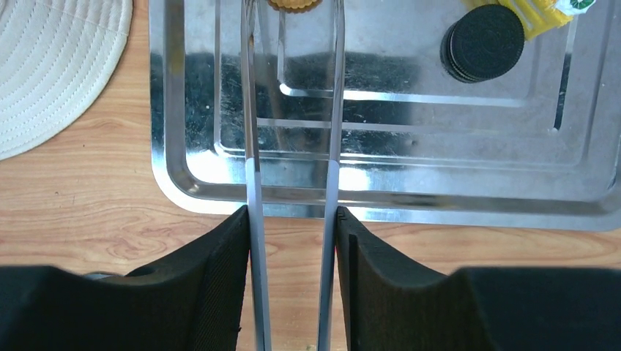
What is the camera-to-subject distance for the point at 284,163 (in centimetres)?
22.7

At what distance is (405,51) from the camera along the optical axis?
0.216 m

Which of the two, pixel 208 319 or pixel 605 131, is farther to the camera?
pixel 605 131

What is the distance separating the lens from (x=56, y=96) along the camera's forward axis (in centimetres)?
21.3

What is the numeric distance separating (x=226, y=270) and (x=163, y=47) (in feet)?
0.563

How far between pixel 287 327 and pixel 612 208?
0.252 m

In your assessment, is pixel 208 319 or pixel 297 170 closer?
pixel 208 319

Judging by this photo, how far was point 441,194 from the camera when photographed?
228 millimetres

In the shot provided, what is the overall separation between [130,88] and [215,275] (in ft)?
0.612

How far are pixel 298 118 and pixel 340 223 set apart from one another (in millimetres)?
112

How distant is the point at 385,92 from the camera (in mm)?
220

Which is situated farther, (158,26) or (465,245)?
(465,245)

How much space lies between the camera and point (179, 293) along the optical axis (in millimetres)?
66

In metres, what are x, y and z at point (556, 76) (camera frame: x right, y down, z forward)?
(0.172, -0.068, 0.216)

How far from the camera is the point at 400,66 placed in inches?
8.55

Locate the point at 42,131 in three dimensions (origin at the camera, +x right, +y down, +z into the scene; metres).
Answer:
(-0.189, -0.030, 0.222)

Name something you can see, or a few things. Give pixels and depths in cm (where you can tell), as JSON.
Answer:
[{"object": "steel tray", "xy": [439, 168], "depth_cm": 22.6}, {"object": "orange pastry", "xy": [295, 4]}]

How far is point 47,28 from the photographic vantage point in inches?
7.46
